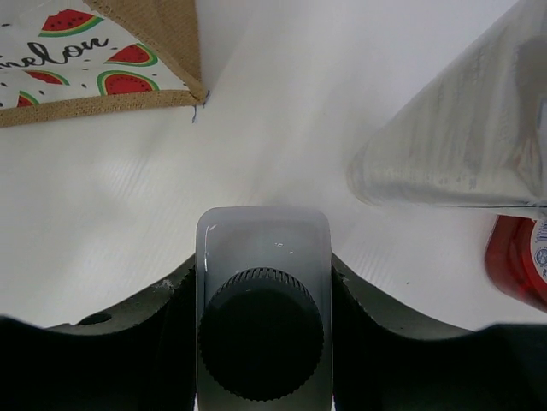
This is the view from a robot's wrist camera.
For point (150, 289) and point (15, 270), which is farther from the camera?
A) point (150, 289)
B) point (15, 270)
B
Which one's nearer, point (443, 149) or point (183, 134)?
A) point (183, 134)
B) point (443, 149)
B
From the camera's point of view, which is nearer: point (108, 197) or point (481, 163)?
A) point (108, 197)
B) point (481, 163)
B
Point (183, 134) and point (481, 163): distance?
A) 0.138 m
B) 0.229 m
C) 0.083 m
B
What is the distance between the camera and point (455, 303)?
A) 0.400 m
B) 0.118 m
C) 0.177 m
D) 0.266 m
D
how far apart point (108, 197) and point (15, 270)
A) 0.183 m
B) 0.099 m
B
